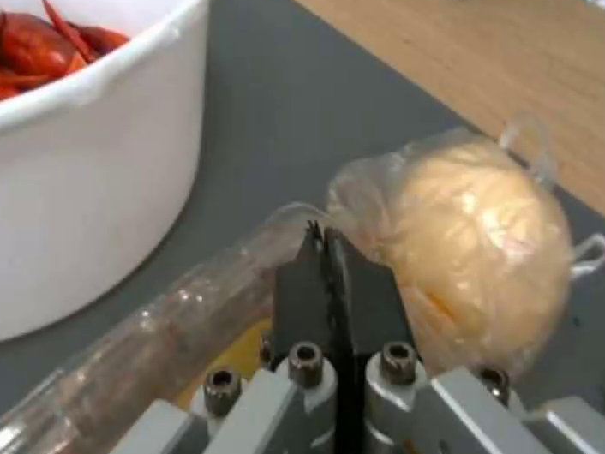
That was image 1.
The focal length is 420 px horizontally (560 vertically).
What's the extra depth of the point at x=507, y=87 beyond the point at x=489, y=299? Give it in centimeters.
16.7cm, approximately.
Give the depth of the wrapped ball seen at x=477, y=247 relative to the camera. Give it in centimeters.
Around 15.8cm.
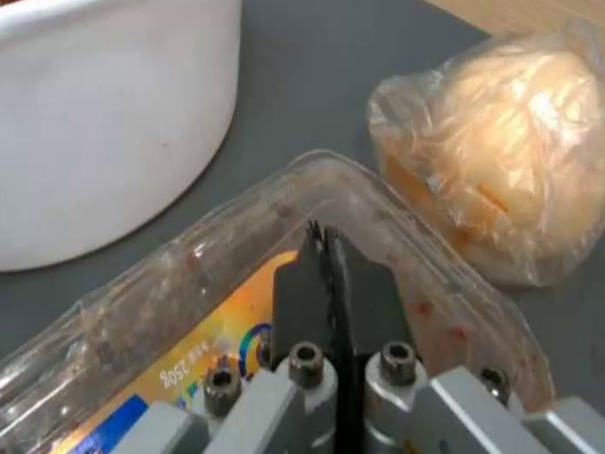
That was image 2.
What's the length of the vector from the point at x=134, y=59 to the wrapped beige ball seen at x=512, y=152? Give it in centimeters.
They're about 13.7cm apart.
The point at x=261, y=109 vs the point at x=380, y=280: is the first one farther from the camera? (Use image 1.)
yes
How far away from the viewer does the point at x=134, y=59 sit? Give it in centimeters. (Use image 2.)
The point at x=134, y=59 sits about 14.3cm away.
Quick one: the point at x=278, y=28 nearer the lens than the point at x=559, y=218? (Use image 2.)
no
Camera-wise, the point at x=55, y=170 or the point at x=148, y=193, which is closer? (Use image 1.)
Looks like the point at x=55, y=170.
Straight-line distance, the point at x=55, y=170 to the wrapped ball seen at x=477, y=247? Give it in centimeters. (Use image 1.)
It's about 14.8cm.
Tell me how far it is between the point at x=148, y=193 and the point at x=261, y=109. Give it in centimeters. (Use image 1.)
Around 11.2cm, point to point.
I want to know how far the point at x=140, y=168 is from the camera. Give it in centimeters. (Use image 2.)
About 17.3cm.
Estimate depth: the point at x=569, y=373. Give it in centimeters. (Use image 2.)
I'd estimate 15.2cm.
